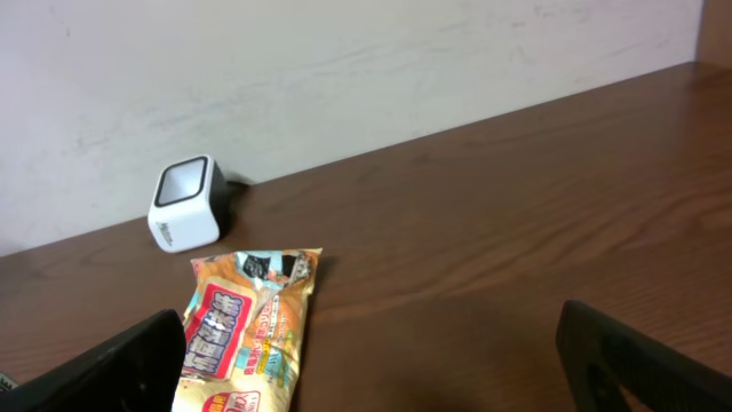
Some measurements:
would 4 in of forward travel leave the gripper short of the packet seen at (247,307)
Yes
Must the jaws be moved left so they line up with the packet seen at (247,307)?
Yes
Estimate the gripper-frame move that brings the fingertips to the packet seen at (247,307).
Left by 3.9 in, down by 5.4 in, forward by 7.0 in
